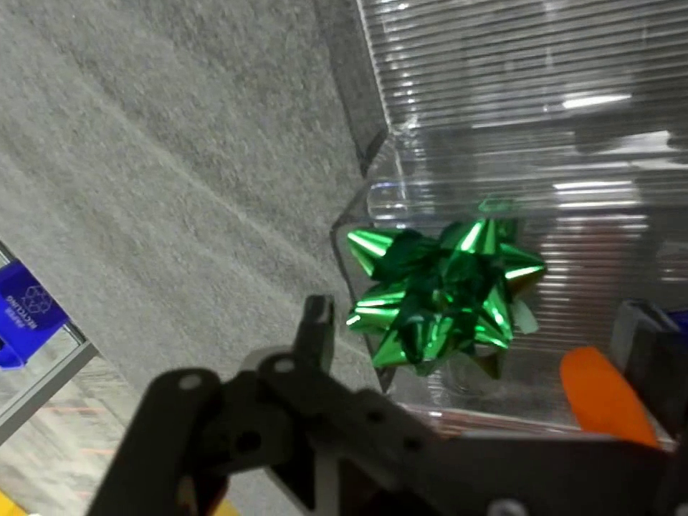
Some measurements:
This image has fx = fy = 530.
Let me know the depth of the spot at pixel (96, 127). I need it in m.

0.290

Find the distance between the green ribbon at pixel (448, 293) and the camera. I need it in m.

0.159

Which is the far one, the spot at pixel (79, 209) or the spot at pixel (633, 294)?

spot at pixel (79, 209)

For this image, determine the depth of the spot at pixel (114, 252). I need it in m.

0.352

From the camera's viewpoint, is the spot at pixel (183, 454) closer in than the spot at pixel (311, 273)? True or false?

true

